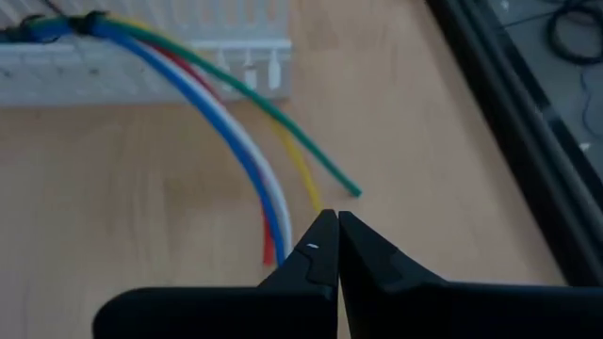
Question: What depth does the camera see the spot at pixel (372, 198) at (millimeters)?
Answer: Close to 187 millimeters.

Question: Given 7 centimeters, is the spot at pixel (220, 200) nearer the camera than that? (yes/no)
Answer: No

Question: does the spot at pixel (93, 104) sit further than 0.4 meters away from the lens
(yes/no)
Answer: No

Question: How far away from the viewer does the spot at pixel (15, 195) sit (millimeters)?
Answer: Somewhere near 167 millimeters.

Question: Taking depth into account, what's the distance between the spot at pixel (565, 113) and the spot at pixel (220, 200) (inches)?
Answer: Roughly 53.2 inches in a straight line.

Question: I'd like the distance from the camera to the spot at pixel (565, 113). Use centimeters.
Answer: Maybe 107.9 centimeters.

